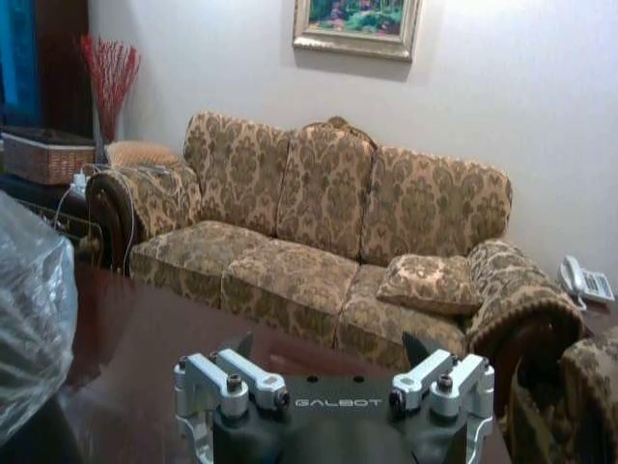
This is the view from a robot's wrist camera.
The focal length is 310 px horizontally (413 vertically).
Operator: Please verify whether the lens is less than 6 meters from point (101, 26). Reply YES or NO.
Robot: YES
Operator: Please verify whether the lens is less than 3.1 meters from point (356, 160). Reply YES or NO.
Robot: YES
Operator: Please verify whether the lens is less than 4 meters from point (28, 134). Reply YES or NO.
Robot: YES
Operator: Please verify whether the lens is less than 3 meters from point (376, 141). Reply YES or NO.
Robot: YES
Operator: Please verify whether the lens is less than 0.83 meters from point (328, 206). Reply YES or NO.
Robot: NO
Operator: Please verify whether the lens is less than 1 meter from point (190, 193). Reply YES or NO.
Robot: NO
